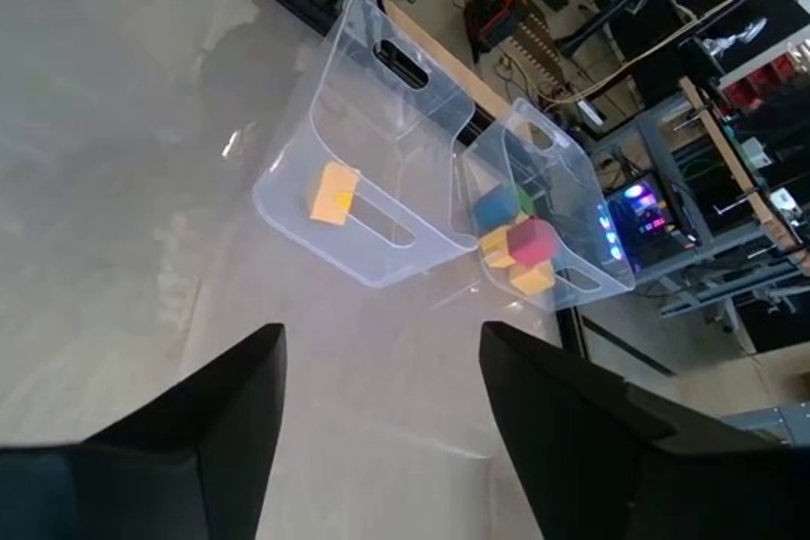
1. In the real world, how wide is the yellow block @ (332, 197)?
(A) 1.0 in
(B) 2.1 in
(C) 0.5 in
A
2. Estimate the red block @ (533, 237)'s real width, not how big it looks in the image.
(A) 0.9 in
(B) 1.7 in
B
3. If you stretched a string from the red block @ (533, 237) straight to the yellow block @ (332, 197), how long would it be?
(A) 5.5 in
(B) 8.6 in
B
